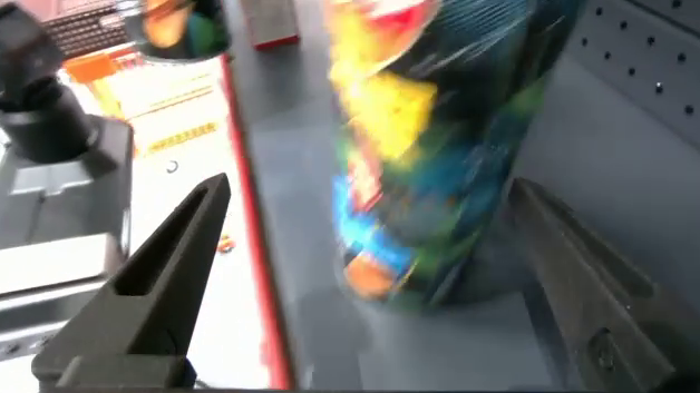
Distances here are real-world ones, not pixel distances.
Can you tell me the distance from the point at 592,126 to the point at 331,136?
194 millimetres

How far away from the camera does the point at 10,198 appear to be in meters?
0.406

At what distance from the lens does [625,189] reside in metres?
0.232

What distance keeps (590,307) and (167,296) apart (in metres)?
0.094

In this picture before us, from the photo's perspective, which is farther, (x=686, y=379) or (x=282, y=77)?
(x=282, y=77)

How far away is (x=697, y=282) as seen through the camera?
0.197 m

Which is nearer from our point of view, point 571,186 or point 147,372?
point 147,372

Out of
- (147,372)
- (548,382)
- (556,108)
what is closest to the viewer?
(147,372)

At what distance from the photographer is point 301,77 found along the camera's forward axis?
326 millimetres

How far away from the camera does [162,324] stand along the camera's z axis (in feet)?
0.246

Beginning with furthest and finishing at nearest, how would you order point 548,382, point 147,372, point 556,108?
point 556,108, point 548,382, point 147,372

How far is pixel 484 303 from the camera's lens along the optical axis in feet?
0.665

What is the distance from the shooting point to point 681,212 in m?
0.220

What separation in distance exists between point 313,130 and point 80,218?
0.306 m

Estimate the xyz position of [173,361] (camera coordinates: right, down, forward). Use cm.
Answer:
(-3.0, 2.8, 6.0)

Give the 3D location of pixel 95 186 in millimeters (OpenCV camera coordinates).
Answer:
(-305, -12, 431)

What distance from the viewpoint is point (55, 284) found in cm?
34.3

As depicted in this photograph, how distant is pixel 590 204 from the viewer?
0.228 m

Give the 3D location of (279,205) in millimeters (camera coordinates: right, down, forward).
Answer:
(-47, 6, 240)

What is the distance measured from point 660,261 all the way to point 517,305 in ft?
0.277

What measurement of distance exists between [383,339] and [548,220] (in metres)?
0.121

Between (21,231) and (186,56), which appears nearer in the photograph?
(186,56)
